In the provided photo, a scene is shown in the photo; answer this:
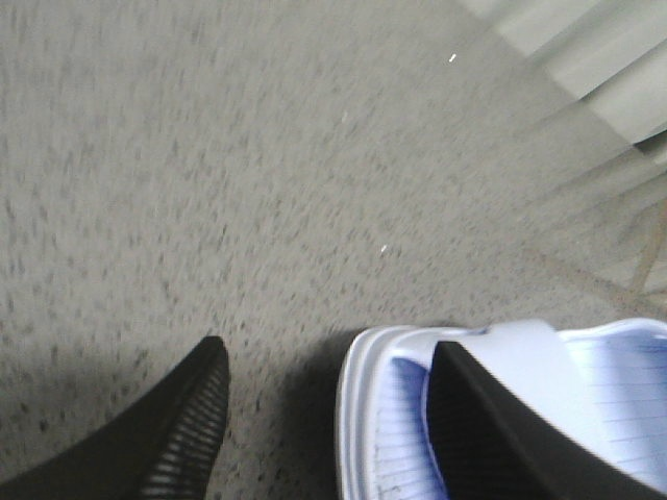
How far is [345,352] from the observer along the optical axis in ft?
0.729

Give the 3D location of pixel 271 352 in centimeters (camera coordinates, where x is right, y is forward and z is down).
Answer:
(-2.4, 19.8, 4.7)

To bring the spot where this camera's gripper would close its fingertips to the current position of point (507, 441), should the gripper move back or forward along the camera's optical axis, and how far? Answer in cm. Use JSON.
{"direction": "back", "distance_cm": 4.0}

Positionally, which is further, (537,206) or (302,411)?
(537,206)

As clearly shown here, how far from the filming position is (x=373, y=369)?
18.4 cm

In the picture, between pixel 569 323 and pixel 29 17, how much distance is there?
14.62 inches

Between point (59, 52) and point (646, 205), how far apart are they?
2.313 feet

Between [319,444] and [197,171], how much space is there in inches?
4.61

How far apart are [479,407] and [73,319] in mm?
124

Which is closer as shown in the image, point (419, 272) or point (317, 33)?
point (419, 272)

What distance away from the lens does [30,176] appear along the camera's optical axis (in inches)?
6.51

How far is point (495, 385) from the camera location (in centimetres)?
9.3

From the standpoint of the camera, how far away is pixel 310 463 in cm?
18.8

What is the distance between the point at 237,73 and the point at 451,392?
199 millimetres

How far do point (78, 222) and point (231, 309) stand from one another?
0.061 meters

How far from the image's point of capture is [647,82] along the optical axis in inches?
26.95

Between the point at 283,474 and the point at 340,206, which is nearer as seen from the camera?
the point at 283,474

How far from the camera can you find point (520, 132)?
0.483 m

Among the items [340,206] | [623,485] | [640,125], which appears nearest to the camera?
[623,485]

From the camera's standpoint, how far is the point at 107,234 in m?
0.174

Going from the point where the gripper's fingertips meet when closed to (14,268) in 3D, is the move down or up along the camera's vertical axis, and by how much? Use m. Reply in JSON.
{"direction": "up", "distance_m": 0.022}

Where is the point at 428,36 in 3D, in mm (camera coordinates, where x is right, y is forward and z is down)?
(79, 430, -160)

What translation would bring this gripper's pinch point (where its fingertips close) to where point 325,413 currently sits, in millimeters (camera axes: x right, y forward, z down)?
(-3, 86, 39)

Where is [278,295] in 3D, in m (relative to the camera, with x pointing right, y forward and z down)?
(-0.023, 0.211, 0.027)

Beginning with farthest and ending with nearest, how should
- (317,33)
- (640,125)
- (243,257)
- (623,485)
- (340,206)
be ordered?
(640,125)
(317,33)
(340,206)
(243,257)
(623,485)

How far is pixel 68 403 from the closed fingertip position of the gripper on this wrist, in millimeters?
81

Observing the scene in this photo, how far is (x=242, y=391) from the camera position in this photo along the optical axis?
183 mm
